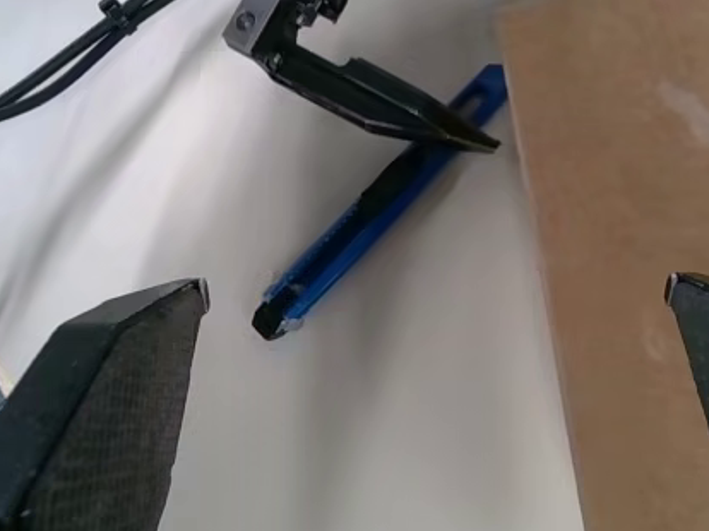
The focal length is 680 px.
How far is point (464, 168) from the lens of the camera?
0.719ft

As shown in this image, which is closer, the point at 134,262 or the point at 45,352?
the point at 45,352

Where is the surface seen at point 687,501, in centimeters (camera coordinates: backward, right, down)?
(-11.3, 5.7, 4.1)

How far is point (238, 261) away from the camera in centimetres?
24.6

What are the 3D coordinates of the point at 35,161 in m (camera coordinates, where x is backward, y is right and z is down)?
(-0.314, -0.143, -0.047)

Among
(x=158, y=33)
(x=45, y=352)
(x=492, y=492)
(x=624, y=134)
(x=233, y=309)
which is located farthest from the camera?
(x=158, y=33)

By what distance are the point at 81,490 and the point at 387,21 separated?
22.1cm

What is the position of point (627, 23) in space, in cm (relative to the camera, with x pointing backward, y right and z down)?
(-15.0, 6.3, -5.6)

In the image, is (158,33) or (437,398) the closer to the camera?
(437,398)

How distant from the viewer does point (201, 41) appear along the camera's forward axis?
29.4 centimetres

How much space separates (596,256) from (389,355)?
88 mm

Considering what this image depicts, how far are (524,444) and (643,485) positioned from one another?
66mm

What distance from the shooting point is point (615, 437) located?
0.402ft

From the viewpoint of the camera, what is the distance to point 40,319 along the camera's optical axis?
28.0 cm

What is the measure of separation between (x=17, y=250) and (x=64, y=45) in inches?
4.15

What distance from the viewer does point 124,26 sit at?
314 millimetres

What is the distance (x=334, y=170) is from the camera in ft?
0.790

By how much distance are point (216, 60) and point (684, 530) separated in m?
0.246

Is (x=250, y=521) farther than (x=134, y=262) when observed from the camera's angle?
No

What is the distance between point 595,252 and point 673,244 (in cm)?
1.5

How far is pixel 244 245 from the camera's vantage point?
247 mm

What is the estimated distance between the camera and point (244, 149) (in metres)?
0.263

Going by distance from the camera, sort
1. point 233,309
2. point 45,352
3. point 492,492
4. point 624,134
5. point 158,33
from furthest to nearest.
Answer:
point 158,33 > point 233,309 > point 492,492 > point 624,134 > point 45,352
